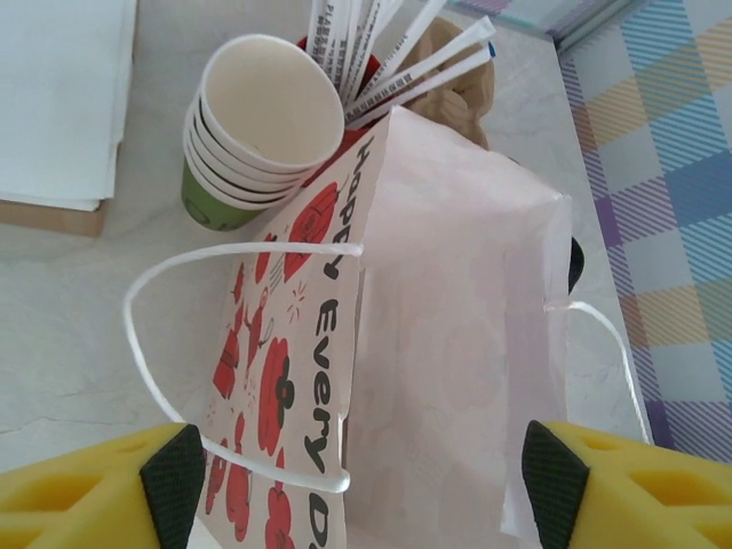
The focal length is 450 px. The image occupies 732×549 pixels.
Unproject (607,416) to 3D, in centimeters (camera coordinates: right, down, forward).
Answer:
(34.7, 19.7, 62.1)

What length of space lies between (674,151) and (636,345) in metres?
0.317

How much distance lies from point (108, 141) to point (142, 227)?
79mm

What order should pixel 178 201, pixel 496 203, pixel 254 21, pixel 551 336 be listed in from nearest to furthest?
pixel 551 336 → pixel 496 203 → pixel 178 201 → pixel 254 21

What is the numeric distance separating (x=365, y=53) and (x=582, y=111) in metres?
0.596

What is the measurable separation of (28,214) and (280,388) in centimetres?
24.1

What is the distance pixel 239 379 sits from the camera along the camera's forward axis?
0.278 metres

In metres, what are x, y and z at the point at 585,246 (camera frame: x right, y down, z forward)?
(0.343, -0.045, 0.680)

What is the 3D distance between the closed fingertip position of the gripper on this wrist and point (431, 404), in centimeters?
22.4

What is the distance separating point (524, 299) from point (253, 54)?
0.719 feet

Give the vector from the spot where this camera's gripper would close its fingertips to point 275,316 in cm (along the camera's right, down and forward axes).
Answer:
(-4.5, -1.4, 14.5)

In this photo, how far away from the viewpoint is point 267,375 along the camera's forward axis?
22.7 cm

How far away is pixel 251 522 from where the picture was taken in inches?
8.56

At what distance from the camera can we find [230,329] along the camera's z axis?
342 mm

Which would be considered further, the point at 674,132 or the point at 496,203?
the point at 674,132

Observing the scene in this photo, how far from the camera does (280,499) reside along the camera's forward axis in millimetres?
187

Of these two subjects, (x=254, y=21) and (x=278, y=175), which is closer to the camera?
(x=278, y=175)

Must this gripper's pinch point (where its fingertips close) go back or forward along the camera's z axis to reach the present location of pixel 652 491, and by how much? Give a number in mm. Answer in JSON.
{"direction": "back", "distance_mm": 23}

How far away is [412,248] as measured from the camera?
0.338 metres

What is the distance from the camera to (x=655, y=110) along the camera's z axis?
0.704 metres

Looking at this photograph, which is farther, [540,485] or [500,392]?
[500,392]

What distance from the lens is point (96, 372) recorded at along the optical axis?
13.36 inches

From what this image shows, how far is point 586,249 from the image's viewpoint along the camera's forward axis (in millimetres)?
679

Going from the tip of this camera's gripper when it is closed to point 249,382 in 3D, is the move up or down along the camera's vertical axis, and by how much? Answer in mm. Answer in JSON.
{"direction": "down", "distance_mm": 25}

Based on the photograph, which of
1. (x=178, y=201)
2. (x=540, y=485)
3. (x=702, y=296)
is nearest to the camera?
(x=540, y=485)

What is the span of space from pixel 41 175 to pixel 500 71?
617 mm

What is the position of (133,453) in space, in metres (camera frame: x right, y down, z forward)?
(-0.038, 0.030, 0.075)
